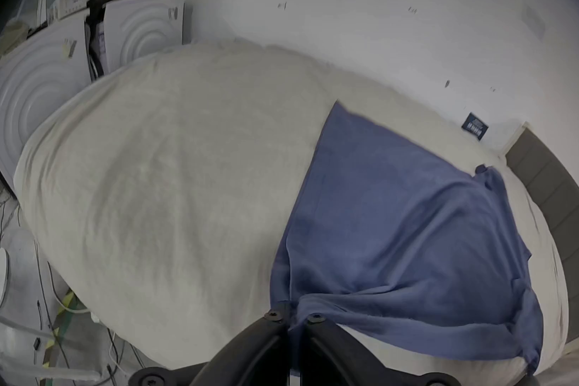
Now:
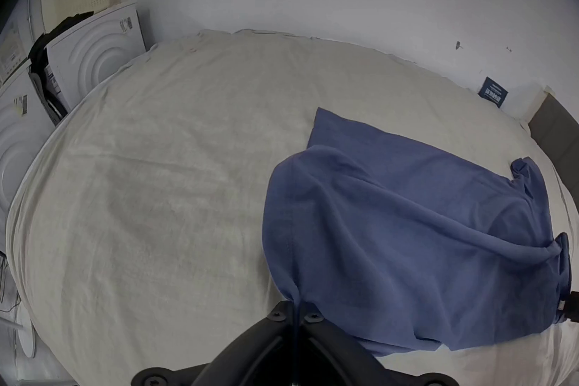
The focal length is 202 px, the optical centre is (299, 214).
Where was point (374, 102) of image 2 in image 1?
[369, 109]
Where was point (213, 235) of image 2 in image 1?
[265, 143]
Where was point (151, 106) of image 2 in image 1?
[208, 76]
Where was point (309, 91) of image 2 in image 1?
[326, 94]
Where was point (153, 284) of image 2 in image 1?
[215, 160]
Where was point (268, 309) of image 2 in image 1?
[299, 181]
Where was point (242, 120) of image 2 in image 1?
[282, 98]
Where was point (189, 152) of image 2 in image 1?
[246, 105]
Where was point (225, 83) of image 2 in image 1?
[266, 76]
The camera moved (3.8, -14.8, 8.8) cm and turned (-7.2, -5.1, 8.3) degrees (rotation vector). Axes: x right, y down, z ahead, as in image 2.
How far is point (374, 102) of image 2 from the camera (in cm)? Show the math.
In image 1: (369, 109)
Lens distortion: too large to triangulate
Depth ≈ 31.0 cm
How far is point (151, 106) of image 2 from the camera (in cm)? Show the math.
In image 1: (208, 76)
Lens distortion: too large to triangulate
Depth ≈ 27.5 cm
